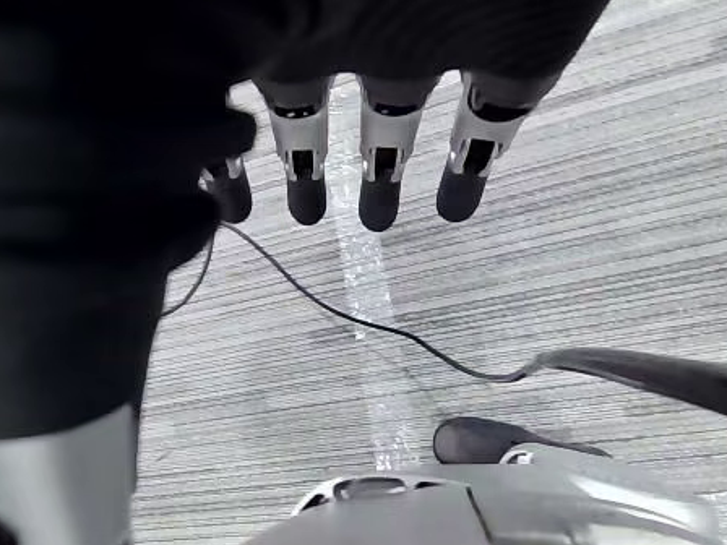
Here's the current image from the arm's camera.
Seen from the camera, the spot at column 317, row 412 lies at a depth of 0.597 m.
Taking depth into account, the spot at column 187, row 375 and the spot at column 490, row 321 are 0.396 m apart.
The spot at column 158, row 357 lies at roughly 0.651 m from the camera.
